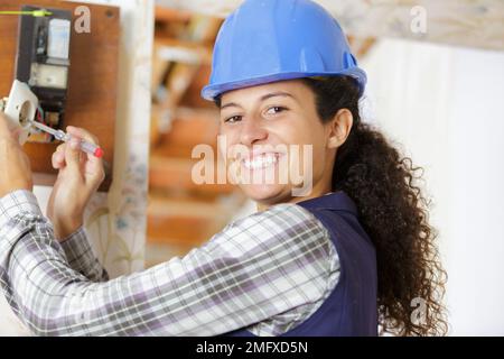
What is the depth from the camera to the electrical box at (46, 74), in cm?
183.2
